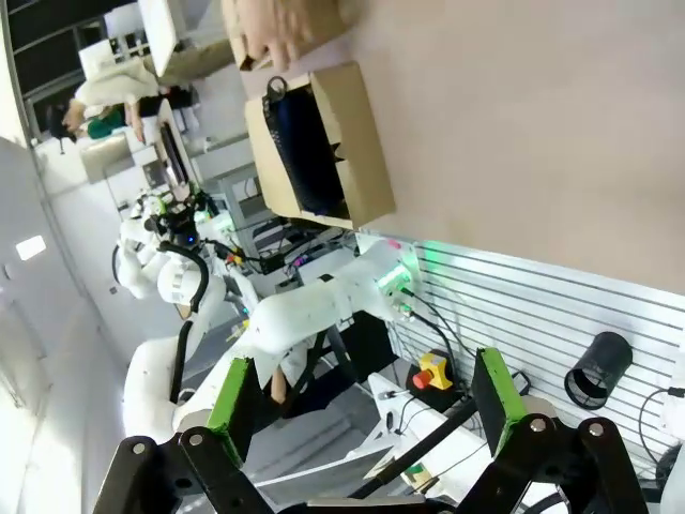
### The spot at column 300, row 443 is it farther from camera than the box at column 360, row 149? Write "n/a" for anything that's not in the picture.
yes

### depth check: the spot at column 632, row 161 beyond the spot at column 553, row 342?
no

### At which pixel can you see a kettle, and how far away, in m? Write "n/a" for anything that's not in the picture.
n/a

